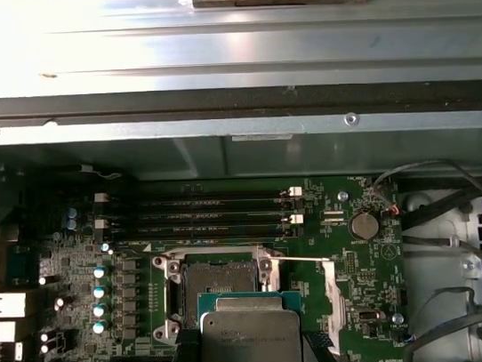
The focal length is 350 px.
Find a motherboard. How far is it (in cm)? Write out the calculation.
Position in the image: (131, 253)
Edge pixels: (48, 290), (404, 275)
Apparent size = sqrt((404 - 48)^2 + (290 - 275)^2) = 356 px
True size: about 27.7 cm
Depth = focal length * true size / apparent size = 350 * 27.7 / 356 = 27.2 cm
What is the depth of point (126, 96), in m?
0.14
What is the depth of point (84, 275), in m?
0.28
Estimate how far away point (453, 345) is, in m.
0.27
